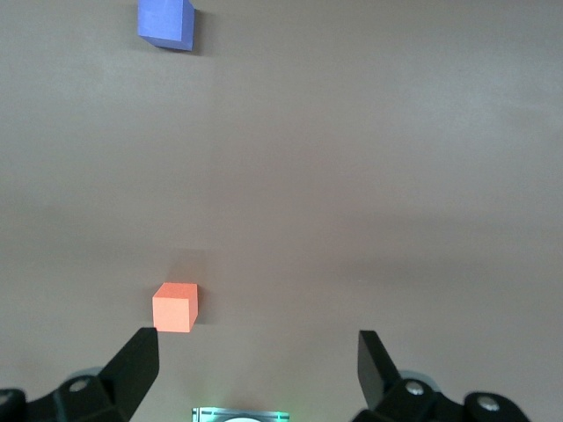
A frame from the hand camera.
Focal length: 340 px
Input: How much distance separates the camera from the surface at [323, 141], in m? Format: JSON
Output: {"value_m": 0.559}
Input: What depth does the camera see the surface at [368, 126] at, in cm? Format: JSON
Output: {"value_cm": 55.4}
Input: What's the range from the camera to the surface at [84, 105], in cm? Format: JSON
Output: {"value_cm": 53.7}
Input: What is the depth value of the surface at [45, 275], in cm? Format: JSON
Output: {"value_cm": 60.8}
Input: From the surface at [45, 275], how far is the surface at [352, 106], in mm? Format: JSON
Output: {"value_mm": 614}
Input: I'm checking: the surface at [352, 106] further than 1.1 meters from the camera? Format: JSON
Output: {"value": false}
